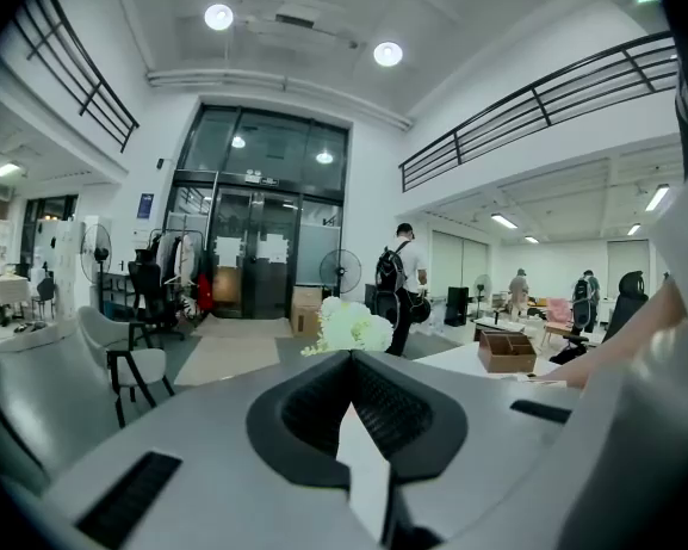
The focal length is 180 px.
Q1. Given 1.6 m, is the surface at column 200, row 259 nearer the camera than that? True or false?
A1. False

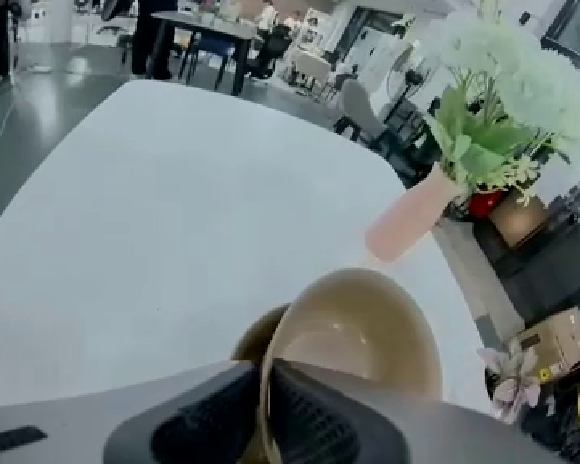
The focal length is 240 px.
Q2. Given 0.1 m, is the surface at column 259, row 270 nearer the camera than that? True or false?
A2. False

